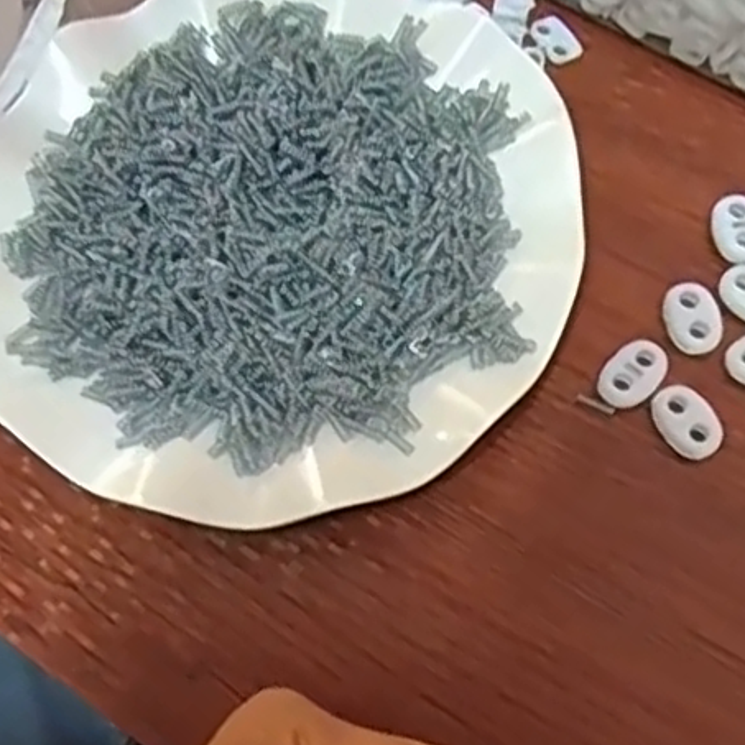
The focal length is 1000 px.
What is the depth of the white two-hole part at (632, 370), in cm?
29.4
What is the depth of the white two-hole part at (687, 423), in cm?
28.8
